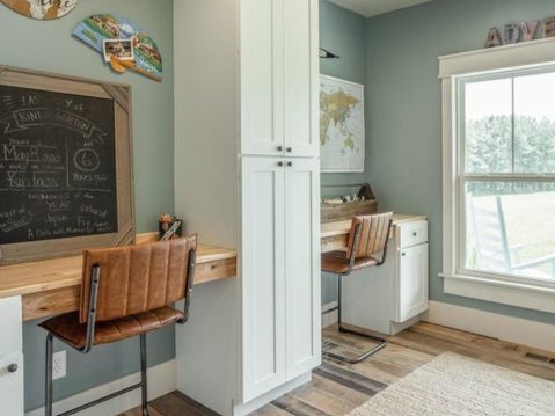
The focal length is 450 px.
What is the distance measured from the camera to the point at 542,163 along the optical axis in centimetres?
295

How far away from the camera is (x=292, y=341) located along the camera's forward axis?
2570mm

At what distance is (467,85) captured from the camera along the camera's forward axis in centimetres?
331

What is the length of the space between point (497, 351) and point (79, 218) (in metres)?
2.72

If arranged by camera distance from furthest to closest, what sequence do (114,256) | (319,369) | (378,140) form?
1. (378,140)
2. (319,369)
3. (114,256)

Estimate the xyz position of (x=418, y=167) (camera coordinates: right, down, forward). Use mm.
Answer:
(1178, -337, 3588)

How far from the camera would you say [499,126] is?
3.16m

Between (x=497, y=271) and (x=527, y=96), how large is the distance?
4.31 feet

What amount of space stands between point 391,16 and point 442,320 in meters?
2.58

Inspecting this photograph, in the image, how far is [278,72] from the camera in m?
2.40

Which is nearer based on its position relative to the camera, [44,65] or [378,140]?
[44,65]

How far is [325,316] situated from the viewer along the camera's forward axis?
363 centimetres

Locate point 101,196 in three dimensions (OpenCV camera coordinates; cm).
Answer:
(-85, -7, 235)

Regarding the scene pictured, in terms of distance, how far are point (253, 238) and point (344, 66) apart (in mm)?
2022

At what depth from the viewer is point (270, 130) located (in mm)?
2380

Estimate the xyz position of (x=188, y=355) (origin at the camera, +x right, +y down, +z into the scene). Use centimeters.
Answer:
(-48, 80, 264)

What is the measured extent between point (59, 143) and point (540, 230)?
3019 mm

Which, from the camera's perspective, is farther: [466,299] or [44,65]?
[466,299]

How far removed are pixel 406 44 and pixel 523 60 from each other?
39.7 inches

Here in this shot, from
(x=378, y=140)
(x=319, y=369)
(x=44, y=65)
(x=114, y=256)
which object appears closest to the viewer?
(x=114, y=256)

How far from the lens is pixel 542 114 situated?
2921mm

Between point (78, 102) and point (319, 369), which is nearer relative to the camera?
point (78, 102)

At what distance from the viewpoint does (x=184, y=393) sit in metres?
2.67
